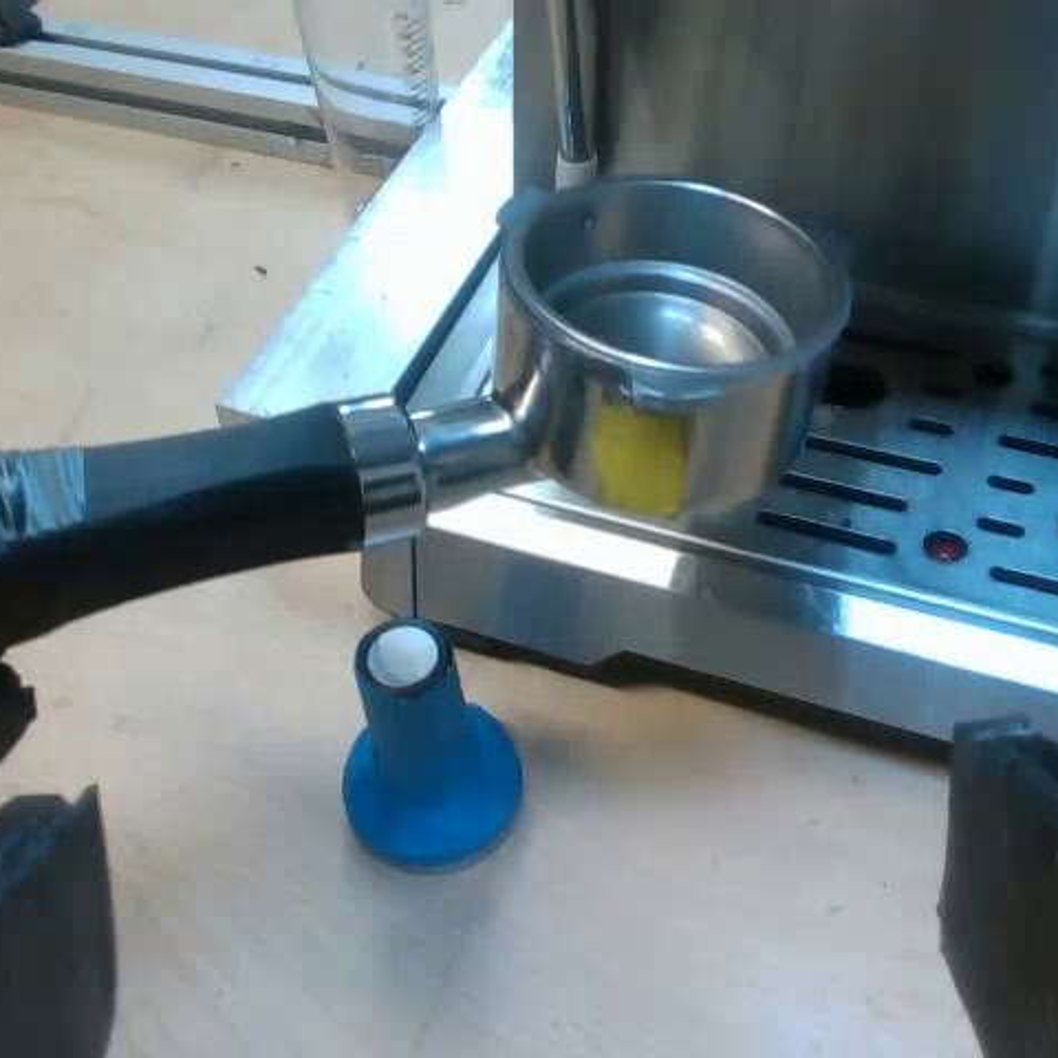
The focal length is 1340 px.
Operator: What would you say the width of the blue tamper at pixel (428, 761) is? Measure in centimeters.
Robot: 4.6 centimeters.
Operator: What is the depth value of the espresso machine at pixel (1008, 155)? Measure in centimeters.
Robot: 37.0 centimeters.
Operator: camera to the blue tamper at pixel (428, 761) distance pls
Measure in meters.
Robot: 0.346 meters.
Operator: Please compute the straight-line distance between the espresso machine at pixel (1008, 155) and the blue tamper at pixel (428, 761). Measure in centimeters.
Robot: 22.7 centimeters.
